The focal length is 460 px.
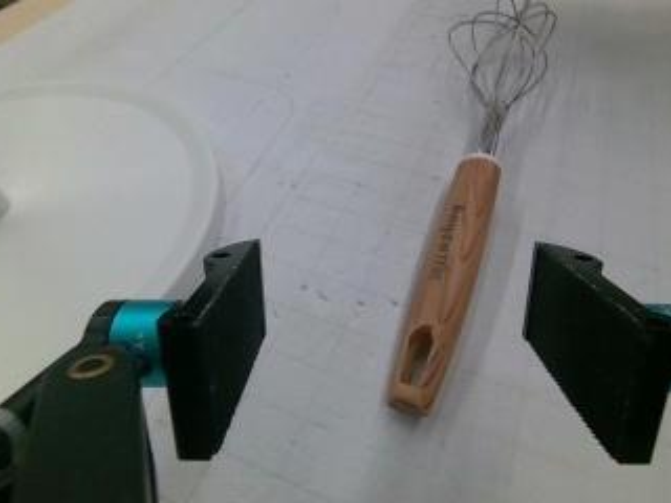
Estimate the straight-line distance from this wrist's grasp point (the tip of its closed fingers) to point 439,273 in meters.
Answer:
0.069

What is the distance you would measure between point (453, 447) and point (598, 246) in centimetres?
12.1

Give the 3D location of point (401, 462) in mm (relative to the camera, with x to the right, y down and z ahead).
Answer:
(22, 71, 152)

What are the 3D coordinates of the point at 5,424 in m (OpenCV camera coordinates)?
(-0.045, 0.023, 0.063)

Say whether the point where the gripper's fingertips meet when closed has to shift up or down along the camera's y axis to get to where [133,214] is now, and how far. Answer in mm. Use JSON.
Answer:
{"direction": "up", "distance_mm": 24}

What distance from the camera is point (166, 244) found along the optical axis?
0.656 ft

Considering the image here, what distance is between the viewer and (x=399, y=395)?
155 millimetres

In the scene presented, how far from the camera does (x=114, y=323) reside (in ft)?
0.258

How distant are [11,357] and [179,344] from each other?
0.447 ft

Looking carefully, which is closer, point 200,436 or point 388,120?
point 200,436

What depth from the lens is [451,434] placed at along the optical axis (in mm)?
157

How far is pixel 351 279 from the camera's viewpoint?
0.653 feet

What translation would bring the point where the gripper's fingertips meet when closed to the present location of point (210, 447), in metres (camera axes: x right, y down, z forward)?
(-0.034, 0.024, -0.039)

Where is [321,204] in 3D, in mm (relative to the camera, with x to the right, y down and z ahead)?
(-6, -24, 228)

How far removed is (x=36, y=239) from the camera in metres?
0.203

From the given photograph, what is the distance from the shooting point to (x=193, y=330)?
7.0cm

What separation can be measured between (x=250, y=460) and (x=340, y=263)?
8.8 cm

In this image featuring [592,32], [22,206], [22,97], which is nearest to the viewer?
[22,206]

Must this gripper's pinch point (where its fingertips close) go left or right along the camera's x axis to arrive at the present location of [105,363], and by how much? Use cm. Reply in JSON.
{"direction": "left", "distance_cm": 4.7}

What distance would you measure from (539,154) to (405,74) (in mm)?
107

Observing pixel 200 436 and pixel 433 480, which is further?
pixel 433 480

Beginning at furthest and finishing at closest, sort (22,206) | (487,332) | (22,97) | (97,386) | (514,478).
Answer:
1. (22,97)
2. (22,206)
3. (487,332)
4. (514,478)
5. (97,386)

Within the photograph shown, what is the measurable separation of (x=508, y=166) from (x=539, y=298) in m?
0.162

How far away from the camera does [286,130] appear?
0.266 metres

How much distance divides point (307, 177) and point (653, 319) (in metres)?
0.190

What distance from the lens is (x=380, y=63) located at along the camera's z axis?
313 millimetres
